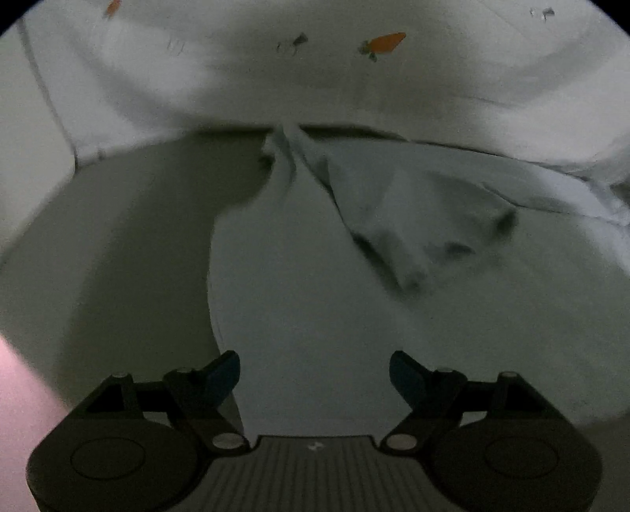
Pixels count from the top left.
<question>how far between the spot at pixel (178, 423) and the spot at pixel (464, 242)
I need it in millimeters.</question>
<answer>Looks like 261 millimeters.</answer>
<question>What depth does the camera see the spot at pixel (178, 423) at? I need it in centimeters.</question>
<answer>I'd estimate 6.9 centimeters.</answer>
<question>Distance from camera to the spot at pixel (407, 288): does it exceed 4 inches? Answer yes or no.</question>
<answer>yes</answer>
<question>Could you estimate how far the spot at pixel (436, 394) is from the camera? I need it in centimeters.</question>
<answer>The depth is 8.2 centimeters.</answer>
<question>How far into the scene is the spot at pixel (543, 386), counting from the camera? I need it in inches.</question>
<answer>6.3 inches or so.</answer>
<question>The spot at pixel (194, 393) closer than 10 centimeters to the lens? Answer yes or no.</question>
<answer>yes</answer>
